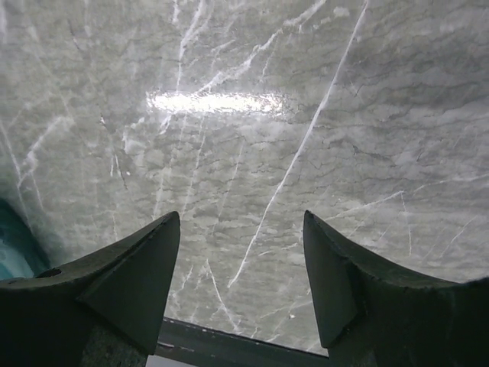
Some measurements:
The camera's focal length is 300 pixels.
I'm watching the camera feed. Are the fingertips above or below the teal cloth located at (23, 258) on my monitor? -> In the image, the fingertips are above the teal cloth located at (23, 258).
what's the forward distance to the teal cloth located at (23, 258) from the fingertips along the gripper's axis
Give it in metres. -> Something like 0.091 m.
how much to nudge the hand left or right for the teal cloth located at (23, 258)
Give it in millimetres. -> It comes to 297 mm to the left.
